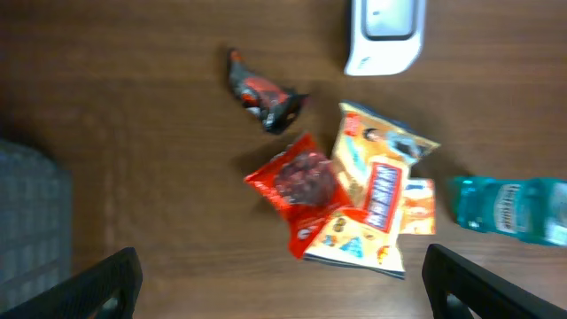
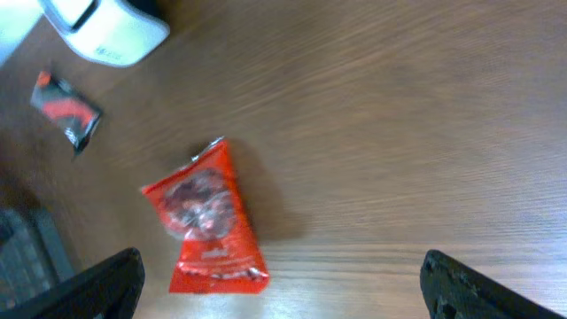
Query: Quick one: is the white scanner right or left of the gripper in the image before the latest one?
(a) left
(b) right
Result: (b)
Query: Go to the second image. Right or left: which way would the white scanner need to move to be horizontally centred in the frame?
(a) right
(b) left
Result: (a)
